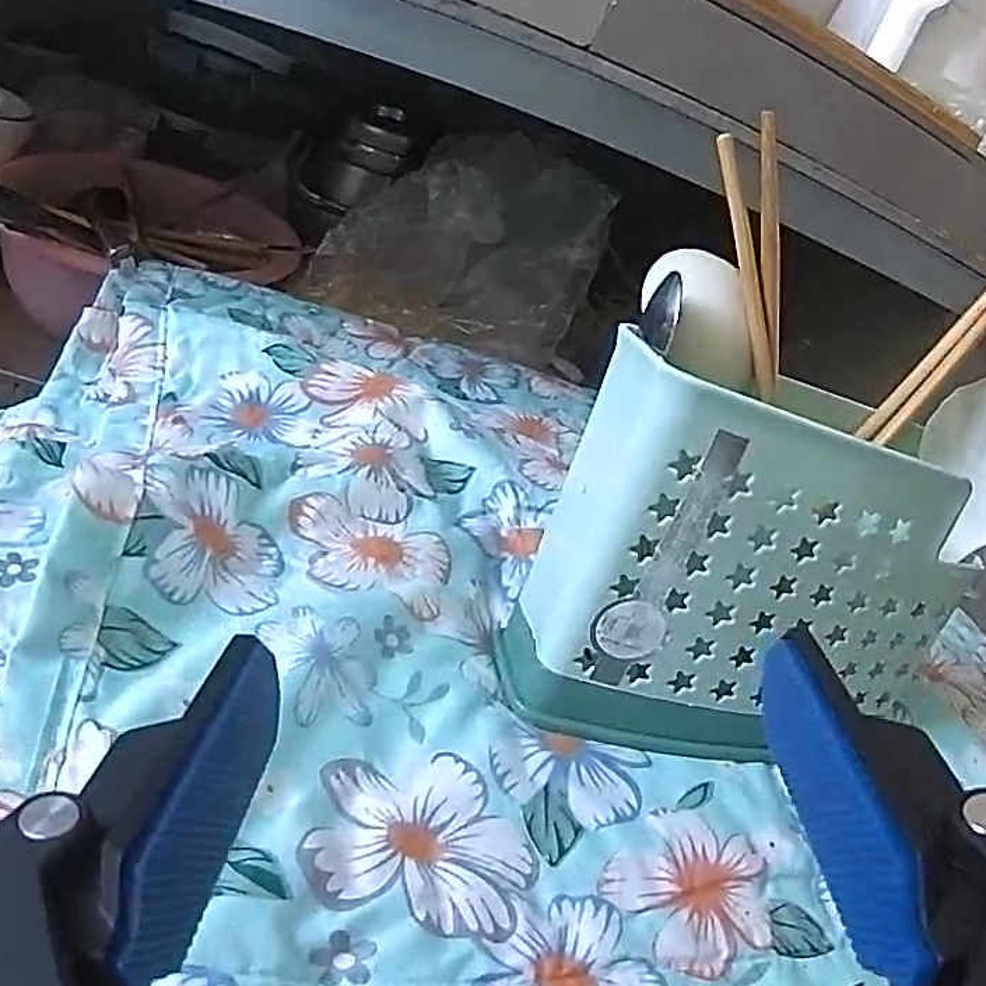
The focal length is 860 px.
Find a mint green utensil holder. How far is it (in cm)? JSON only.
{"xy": [709, 523], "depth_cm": 28.0}
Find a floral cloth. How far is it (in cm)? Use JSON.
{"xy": [445, 884], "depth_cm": 22.9}
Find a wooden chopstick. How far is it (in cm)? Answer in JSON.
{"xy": [732, 183], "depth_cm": 29.4}
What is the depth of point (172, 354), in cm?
41.0
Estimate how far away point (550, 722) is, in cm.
30.4
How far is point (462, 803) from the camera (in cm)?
25.4
